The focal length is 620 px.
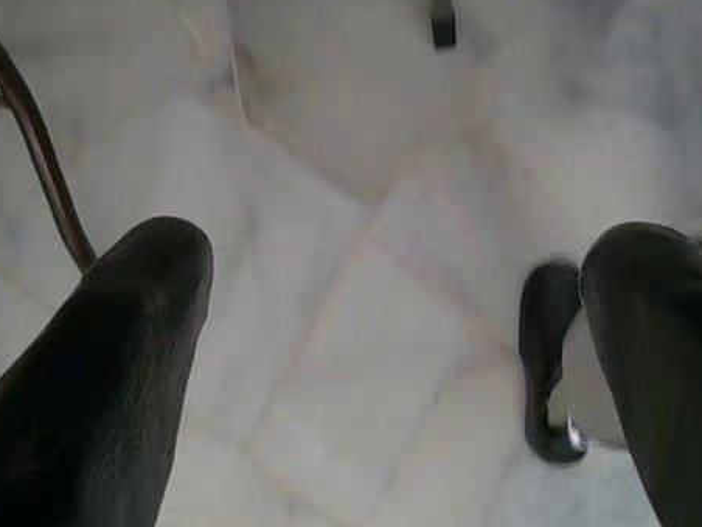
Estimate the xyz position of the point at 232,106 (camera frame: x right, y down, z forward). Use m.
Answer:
(-0.123, -0.163, 0.644)

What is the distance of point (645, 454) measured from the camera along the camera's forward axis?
87 mm

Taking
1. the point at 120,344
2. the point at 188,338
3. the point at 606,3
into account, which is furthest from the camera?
the point at 606,3

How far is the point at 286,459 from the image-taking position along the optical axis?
643 mm

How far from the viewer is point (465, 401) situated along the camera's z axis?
0.620 m

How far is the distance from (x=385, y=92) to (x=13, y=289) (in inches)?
17.80

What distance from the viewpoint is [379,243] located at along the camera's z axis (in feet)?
2.063

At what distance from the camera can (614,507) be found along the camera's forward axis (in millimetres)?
604

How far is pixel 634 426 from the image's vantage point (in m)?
0.089

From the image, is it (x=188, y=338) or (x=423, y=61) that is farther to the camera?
(x=423, y=61)

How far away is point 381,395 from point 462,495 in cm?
12.3

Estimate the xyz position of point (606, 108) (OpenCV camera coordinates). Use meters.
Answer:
(0.250, -0.152, 0.603)

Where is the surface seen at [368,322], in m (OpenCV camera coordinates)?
(0.018, 0.059, 0.631)

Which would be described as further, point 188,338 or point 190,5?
point 190,5

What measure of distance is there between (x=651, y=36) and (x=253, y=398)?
1.753 feet

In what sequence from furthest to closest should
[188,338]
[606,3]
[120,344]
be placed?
[606,3], [188,338], [120,344]

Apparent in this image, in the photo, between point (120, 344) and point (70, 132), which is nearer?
point (120, 344)

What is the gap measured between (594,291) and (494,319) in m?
0.526

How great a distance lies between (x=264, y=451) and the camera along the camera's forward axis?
646 mm

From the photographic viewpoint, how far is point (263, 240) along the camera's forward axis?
0.643m

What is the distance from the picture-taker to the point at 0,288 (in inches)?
26.77

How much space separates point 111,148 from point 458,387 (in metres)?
0.438

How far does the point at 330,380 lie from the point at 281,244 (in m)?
0.145
